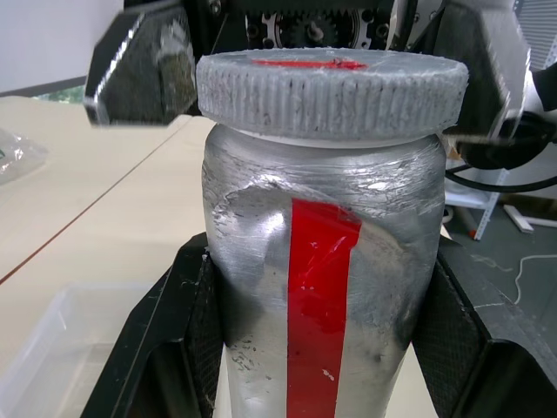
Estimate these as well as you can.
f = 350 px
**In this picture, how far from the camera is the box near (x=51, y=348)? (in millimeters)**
190

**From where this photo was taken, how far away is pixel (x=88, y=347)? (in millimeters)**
193

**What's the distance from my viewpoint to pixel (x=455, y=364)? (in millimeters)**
63

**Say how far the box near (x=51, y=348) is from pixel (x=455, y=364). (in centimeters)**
21.0

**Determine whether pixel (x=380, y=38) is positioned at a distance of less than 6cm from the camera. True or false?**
false

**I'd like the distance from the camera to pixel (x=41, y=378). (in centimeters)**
17.6

